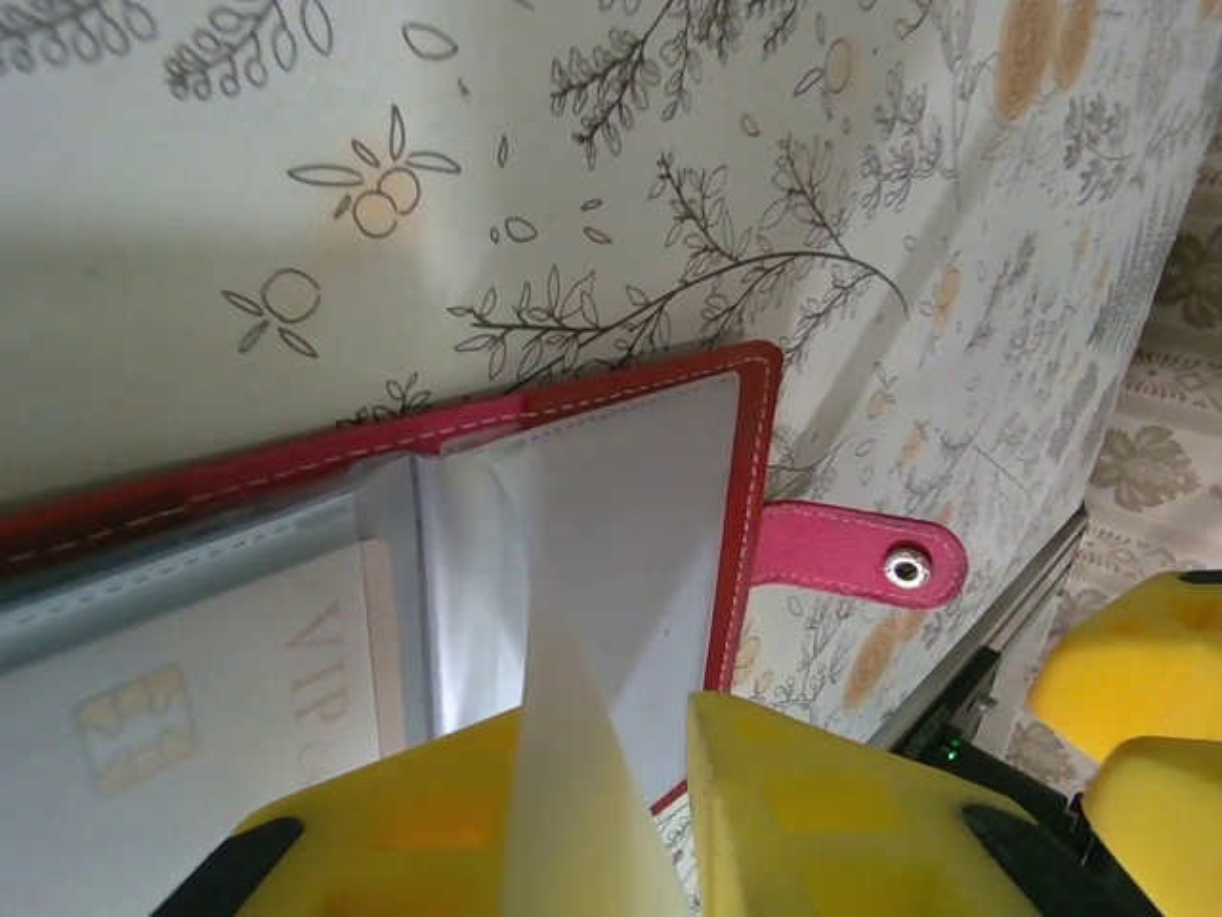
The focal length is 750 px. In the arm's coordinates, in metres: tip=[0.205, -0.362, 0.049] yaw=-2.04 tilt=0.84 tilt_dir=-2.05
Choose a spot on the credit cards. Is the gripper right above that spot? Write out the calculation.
Credit cards: pixel (174, 698)
Going straight down, the gripper lands at: (510, 651)
Error right in the picture ≈ -0.041 m
Error up in the picture ≈ 0.021 m, ignoring height (the point only appears below the landing spot because of the viewpoint)
Picture right, in the arm's axes = (cos(yaw), sin(yaw)) = (cos(-2.04), sin(-2.04)) = (-0.452, -0.892)
Picture up, in the arm's axes = (-sin(yaw), cos(yaw)) = (0.892, -0.452)
Move = error right × picture right + error up × picture up = -0.041 × (-0.452, -0.892) + 0.021 × (0.892, -0.452) = (0.037, 0.027) m
Goal = tip + move = (0.205, -0.362) + (0.037, 0.027) = (0.242, -0.335) m
Distance to move = √(0.037² + 0.027²) = 0.046 m
Lined up (within 0.02 m)? 0.046 ≥ 0.02, so no
